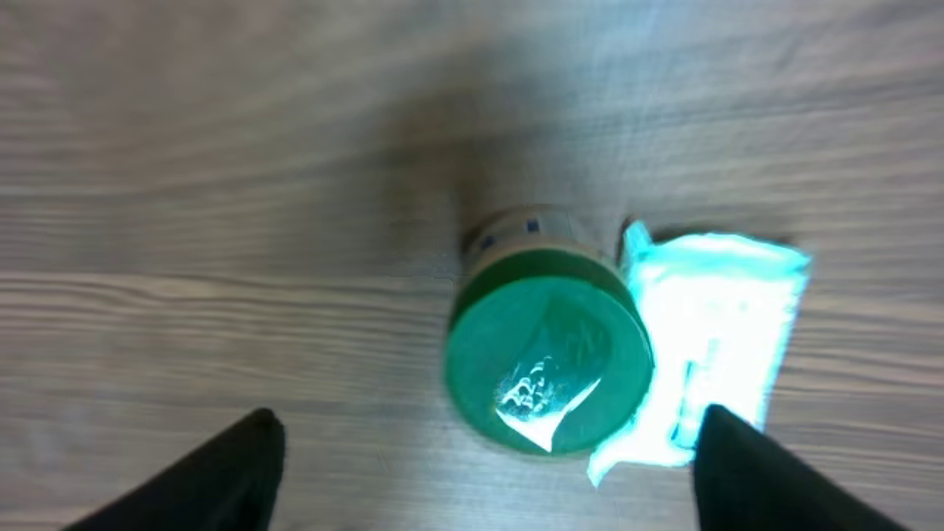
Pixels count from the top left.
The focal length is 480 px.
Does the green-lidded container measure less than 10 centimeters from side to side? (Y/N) Y
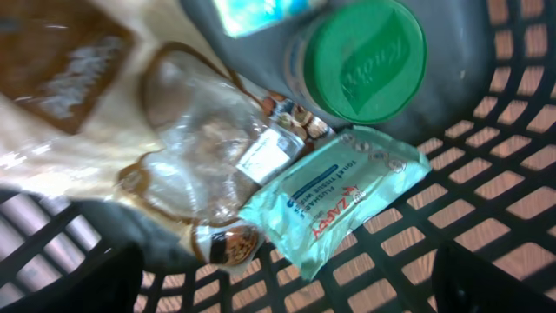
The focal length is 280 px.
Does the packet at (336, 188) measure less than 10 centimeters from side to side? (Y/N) Y
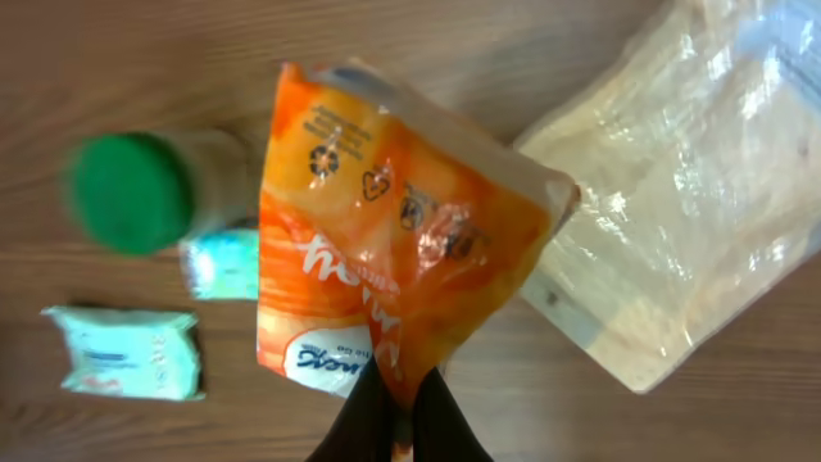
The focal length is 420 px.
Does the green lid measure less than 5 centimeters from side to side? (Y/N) N
